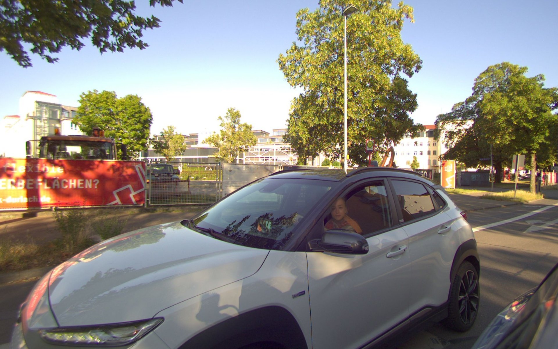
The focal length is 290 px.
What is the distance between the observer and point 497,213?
11930mm

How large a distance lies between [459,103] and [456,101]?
0.73 meters

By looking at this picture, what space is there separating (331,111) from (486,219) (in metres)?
9.45

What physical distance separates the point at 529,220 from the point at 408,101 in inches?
296

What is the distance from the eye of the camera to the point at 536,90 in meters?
20.0

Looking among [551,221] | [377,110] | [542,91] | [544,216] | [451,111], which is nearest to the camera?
[551,221]

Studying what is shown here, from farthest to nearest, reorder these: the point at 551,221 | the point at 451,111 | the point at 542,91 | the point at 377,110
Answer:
the point at 451,111
the point at 542,91
the point at 377,110
the point at 551,221

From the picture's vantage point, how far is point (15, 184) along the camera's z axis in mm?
8419

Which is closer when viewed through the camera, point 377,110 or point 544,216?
point 544,216

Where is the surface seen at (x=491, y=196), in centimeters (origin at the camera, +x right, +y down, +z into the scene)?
(1423, 159, 1899)

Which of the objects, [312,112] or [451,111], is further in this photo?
[451,111]

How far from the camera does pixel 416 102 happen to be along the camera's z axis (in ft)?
50.8

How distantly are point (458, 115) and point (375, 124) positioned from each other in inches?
1204

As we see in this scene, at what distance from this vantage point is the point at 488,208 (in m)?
13.8

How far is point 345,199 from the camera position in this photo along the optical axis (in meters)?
3.96

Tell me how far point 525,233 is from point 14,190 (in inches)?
560

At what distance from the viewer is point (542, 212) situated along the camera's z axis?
12.0 metres

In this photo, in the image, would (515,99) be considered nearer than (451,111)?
Yes

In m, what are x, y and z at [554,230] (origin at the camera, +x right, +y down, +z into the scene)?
(7.72, 1.59, 7.99)

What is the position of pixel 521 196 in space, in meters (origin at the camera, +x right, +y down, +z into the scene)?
(15.40, 1.53, 18.06)

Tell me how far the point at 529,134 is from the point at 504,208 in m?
11.5

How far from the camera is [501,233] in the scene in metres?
7.69

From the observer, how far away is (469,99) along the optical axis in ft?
126
